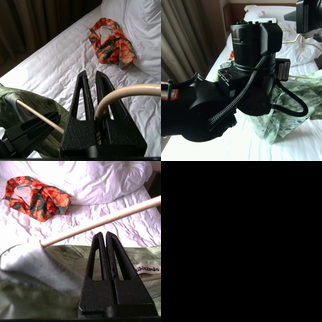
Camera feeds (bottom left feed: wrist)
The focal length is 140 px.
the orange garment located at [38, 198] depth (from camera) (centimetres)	82.6
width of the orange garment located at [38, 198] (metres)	0.223
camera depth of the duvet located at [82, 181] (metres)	0.859
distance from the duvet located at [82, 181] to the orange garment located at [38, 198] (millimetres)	281
